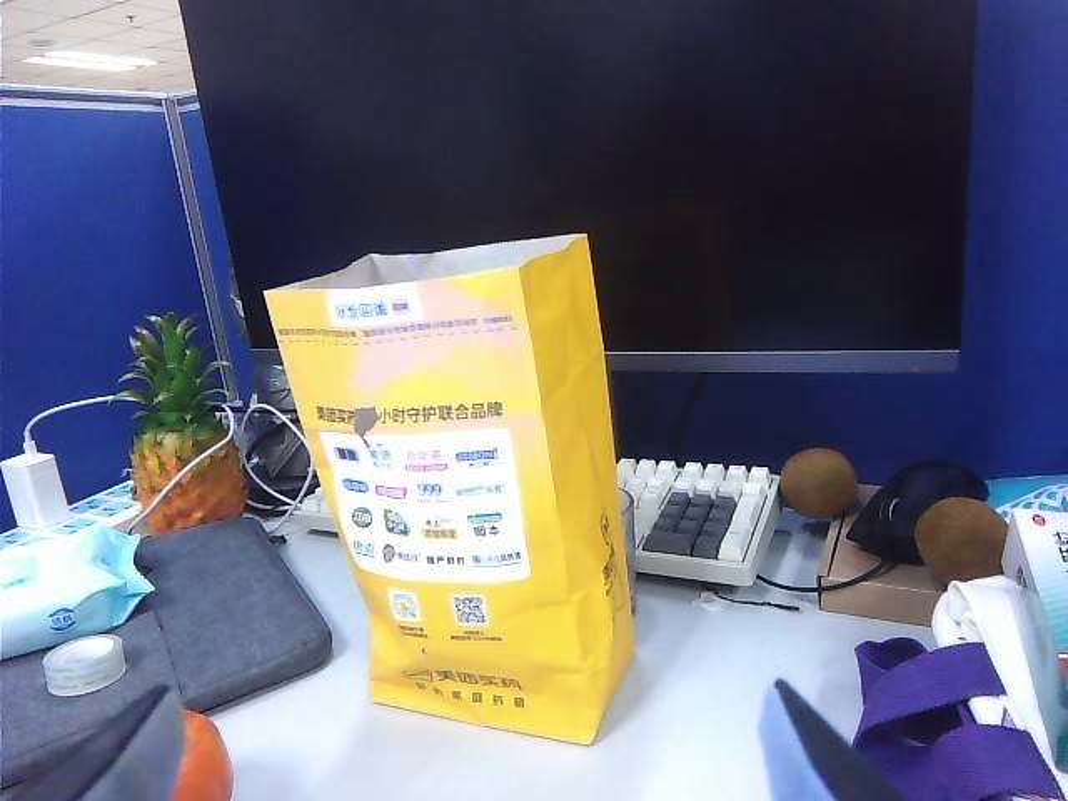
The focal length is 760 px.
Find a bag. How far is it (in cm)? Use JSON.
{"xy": [446, 371], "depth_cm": 37.5}
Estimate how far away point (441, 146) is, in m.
0.60
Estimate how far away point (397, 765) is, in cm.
44.0
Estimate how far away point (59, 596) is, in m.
0.55
